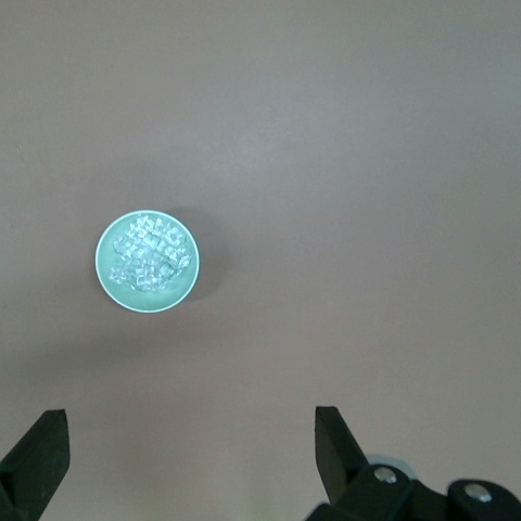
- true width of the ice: 110 mm
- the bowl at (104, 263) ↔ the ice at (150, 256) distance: 60 mm
